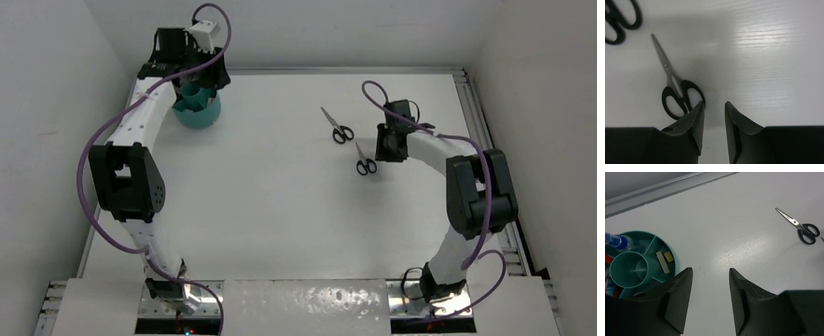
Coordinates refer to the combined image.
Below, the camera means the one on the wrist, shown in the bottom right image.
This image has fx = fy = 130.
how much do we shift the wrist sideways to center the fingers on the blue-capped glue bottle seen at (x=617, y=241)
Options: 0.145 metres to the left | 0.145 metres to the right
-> 0.145 metres to the left
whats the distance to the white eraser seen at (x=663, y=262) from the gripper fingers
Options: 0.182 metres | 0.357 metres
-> 0.182 metres
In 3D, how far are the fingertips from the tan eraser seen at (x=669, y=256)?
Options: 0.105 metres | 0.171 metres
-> 0.171 metres
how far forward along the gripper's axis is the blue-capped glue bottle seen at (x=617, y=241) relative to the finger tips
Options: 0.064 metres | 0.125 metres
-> 0.064 metres
